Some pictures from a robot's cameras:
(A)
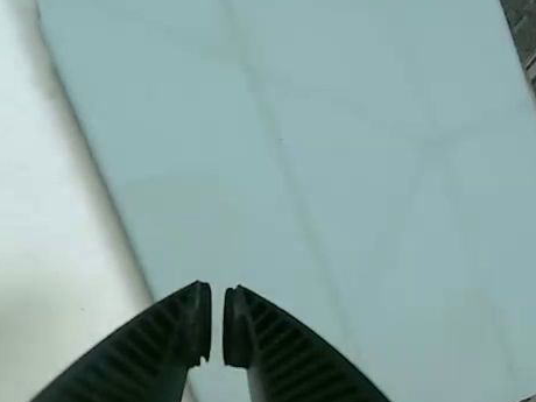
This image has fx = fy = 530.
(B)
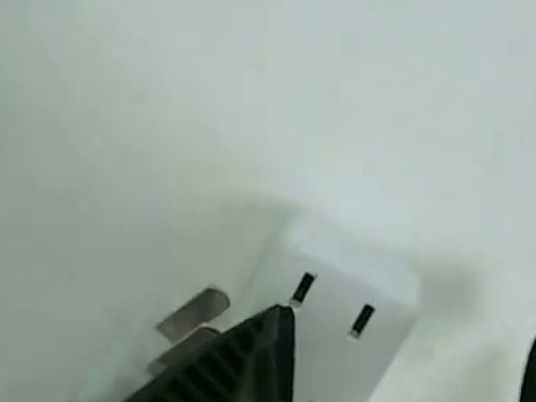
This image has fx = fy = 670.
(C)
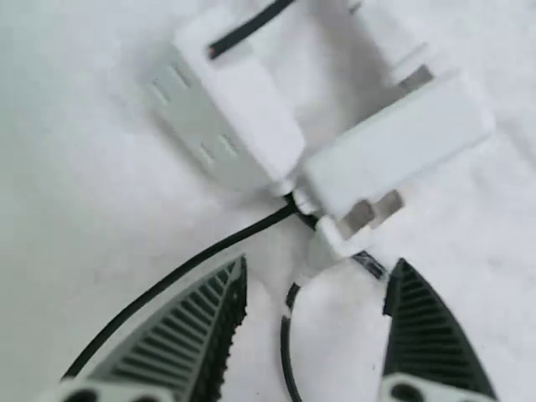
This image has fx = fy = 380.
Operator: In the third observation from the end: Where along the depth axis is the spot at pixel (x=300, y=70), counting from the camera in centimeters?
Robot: 22 centimetres.
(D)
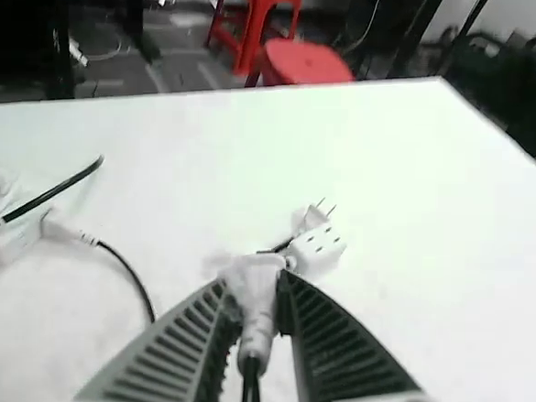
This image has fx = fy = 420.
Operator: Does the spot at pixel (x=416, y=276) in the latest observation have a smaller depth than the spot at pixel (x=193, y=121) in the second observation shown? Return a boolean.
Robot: False
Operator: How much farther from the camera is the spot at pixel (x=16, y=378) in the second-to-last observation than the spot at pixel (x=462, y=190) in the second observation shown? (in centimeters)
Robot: 5 centimetres.
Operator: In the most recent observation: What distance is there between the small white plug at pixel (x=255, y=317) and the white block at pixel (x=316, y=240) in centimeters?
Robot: 23 centimetres.
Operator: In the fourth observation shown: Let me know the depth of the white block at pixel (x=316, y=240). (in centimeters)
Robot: 34 centimetres.
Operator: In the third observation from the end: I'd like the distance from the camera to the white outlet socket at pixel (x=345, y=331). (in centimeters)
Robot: 14 centimetres.
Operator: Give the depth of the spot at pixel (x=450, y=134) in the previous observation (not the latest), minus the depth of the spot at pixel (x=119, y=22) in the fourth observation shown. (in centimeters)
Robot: -158 centimetres.
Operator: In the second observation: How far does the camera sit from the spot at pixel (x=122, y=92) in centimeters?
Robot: 14 centimetres.
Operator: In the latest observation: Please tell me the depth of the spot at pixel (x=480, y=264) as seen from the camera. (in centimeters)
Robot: 38 centimetres.
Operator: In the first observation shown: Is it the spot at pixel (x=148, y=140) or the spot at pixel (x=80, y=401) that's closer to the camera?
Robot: The spot at pixel (x=80, y=401).
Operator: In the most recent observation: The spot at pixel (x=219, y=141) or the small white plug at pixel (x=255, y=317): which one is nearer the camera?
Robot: The small white plug at pixel (x=255, y=317).
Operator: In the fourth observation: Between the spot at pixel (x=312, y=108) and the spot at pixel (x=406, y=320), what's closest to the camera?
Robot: The spot at pixel (x=406, y=320).
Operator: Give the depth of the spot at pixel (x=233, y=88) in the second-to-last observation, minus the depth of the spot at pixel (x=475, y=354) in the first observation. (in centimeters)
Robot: -13 centimetres.
